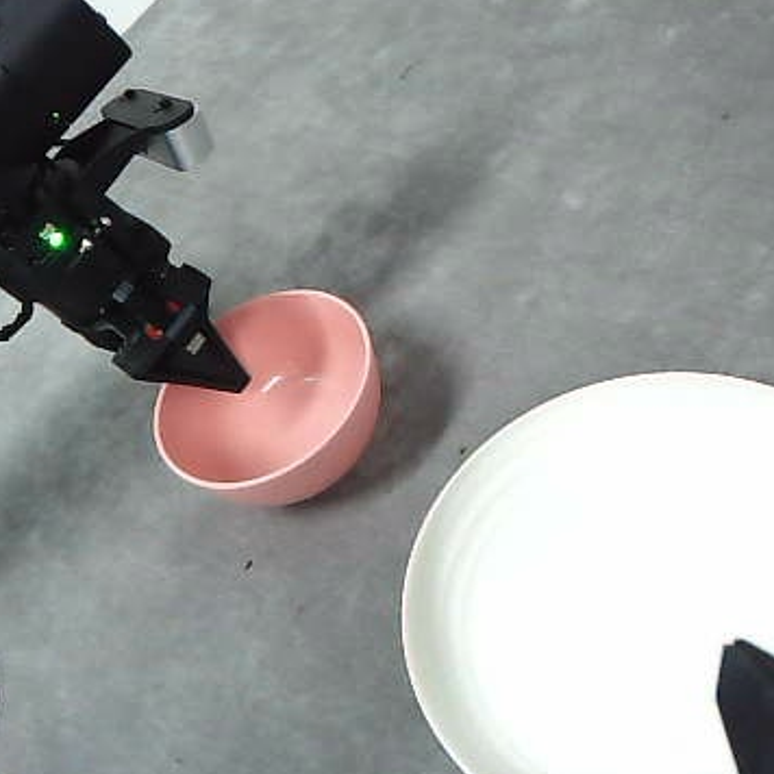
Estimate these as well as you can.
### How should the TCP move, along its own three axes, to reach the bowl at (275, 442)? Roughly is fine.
Left 4 centimetres, then down 12 centimetres, then forward 38 centimetres

